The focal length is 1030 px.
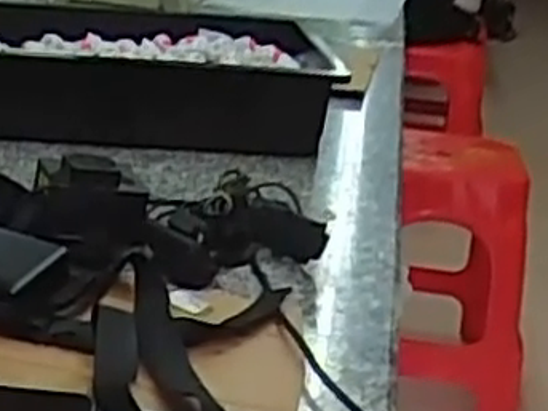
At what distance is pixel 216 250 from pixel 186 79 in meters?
0.305

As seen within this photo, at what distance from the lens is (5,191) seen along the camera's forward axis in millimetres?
760

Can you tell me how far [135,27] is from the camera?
4.078ft

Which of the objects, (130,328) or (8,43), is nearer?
(130,328)

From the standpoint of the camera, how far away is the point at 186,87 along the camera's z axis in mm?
1028

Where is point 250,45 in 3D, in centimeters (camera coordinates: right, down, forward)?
(-3.0, -18.9, 123.7)

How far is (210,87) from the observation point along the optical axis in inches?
40.49

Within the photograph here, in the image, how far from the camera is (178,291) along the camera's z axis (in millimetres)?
722

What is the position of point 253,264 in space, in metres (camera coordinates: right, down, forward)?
(-0.016, 0.045, 0.792)

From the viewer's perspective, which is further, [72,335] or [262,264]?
[262,264]

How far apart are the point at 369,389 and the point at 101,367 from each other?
165 millimetres

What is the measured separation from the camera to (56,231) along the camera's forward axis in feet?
2.494

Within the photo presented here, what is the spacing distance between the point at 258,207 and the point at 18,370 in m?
0.297

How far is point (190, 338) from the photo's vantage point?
64.5 centimetres

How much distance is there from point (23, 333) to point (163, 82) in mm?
447

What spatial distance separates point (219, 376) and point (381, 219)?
33.4 centimetres

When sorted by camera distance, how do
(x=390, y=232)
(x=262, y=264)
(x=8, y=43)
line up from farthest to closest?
(x=8, y=43), (x=390, y=232), (x=262, y=264)

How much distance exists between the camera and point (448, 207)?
208.5cm

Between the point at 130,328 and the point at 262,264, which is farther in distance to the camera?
the point at 262,264

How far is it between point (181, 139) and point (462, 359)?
43.97 inches

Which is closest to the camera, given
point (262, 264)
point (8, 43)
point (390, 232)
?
point (262, 264)

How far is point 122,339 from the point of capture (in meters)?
0.602

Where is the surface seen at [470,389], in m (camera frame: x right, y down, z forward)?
(0.362, 0.346, 2.015)
